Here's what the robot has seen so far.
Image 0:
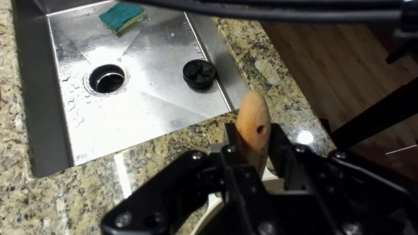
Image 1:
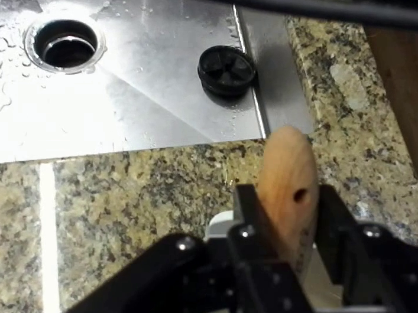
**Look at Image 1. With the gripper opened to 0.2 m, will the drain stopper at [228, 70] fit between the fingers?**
yep

